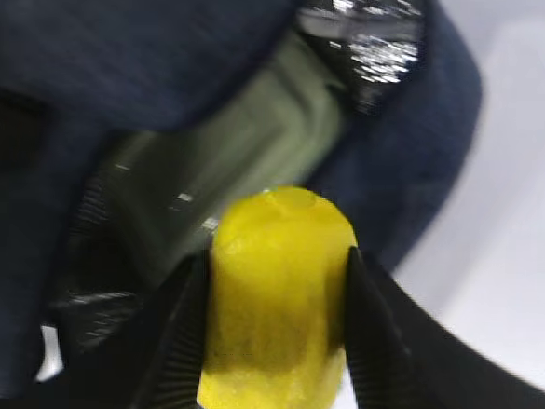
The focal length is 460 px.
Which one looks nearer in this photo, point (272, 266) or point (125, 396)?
point (125, 396)

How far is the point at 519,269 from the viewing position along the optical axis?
22.9 centimetres

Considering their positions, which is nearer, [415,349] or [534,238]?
[415,349]

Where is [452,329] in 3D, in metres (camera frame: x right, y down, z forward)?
(0.095, 0.066, 0.244)

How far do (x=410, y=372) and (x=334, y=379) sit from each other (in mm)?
51

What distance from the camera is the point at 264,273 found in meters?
0.108

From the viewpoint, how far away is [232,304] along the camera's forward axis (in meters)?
0.110

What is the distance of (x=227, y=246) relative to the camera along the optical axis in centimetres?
11.1

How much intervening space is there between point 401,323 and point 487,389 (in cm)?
2.1

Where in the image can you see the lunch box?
[260, 149]

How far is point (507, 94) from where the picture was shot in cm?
23.0

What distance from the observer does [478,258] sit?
0.237 meters

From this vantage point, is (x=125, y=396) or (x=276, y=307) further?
(x=276, y=307)

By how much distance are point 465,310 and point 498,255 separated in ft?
0.110

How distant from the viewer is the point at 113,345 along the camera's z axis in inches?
3.10

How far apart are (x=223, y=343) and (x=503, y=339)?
17.9 cm

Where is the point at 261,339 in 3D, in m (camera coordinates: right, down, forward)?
(-0.003, 0.032, 0.110)

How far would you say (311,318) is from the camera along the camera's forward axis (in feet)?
0.354
